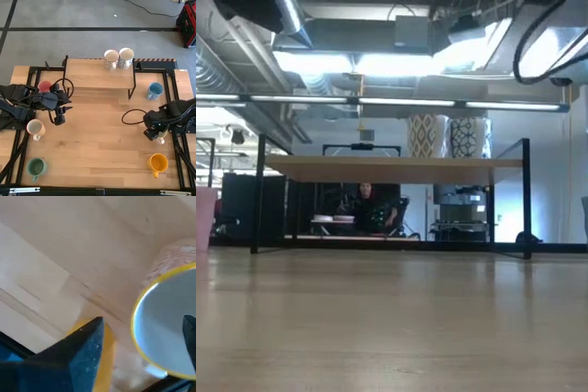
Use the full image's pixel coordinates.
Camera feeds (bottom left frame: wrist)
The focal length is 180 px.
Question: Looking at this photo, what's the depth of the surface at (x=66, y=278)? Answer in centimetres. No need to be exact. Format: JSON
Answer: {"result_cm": 24}

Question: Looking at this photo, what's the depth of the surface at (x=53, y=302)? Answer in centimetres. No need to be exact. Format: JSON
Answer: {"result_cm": 27}

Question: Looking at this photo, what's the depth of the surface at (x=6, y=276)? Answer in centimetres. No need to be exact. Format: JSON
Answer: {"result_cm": 27}

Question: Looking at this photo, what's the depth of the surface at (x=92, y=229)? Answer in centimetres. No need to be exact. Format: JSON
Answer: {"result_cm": 20}

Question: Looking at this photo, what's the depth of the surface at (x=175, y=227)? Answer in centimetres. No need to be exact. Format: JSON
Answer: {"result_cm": 16}

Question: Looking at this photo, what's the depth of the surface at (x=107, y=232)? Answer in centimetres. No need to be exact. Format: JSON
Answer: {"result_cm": 19}

